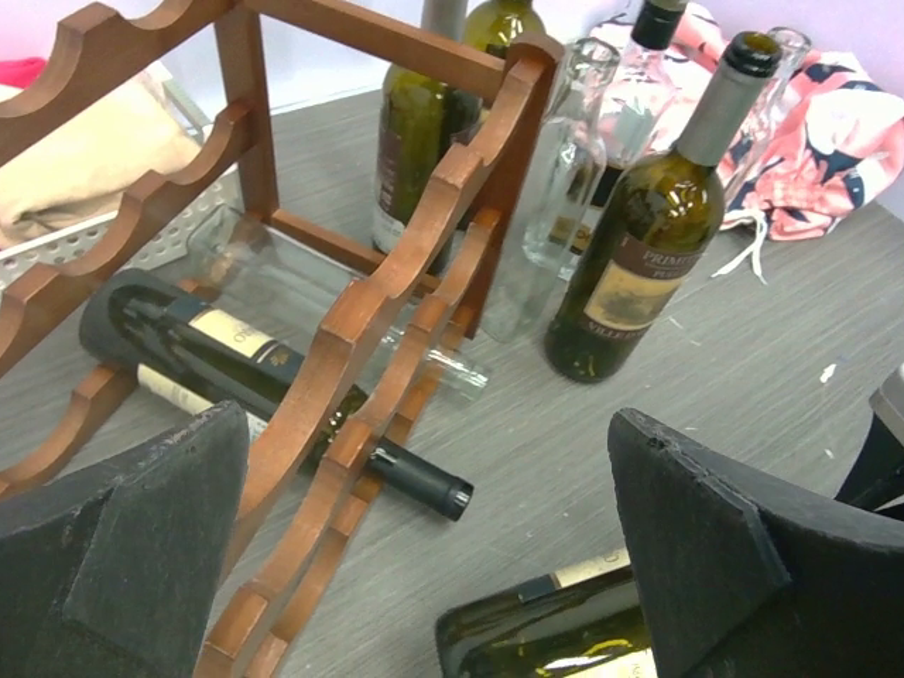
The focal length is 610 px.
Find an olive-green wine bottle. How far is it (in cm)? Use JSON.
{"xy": [663, 212], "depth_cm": 38.0}
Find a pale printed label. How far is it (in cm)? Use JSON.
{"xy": [571, 575], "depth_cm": 31.8}
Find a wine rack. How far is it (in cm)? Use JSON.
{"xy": [105, 45], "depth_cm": 31.4}
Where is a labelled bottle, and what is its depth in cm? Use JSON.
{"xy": [205, 359], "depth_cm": 40.9}
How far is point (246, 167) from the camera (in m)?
0.506
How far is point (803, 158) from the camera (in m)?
0.633
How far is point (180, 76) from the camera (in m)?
0.639
